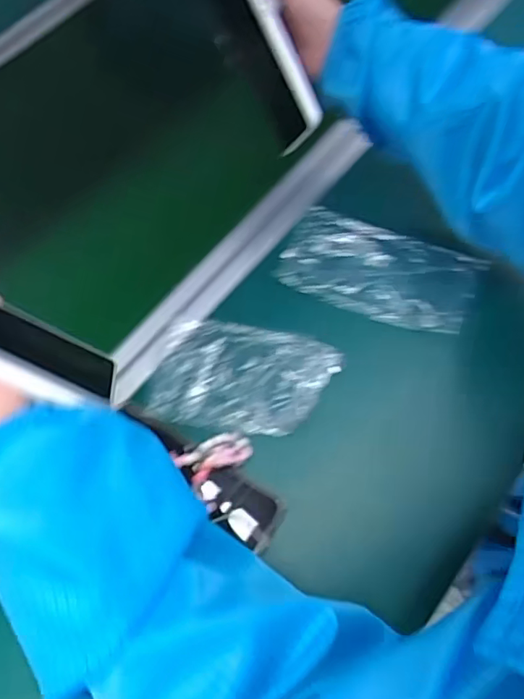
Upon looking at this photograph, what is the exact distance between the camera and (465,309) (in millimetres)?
486

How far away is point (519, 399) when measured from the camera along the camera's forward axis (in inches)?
18.14

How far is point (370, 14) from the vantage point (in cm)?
41.3

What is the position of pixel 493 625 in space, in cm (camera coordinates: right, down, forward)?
(9.1, 10.9, 21.3)

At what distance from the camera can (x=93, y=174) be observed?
102.2 cm

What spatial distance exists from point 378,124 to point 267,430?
26.9 centimetres

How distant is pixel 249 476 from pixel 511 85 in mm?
358

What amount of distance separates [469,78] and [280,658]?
1.332ft

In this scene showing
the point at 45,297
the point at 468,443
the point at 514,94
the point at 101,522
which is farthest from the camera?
the point at 45,297

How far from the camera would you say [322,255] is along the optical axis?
0.53 meters

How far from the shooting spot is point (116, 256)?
115.8cm

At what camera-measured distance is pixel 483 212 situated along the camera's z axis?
42.2 centimetres

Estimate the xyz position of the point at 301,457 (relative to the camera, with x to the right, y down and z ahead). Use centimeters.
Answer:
(3.3, 9.1, 45.5)

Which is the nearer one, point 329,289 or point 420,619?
point 420,619

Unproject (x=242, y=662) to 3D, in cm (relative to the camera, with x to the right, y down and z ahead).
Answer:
(-0.9, 14.4, 24.8)

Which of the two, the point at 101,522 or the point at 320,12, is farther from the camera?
the point at 320,12

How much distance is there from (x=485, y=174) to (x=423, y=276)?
11.6 cm

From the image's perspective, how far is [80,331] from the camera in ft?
3.92

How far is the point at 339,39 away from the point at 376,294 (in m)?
0.21

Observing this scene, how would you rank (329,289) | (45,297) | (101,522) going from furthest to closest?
1. (45,297)
2. (329,289)
3. (101,522)

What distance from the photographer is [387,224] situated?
1.751ft

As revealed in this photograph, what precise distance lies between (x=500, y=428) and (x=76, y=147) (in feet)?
2.82

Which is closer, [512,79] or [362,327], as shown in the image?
[512,79]
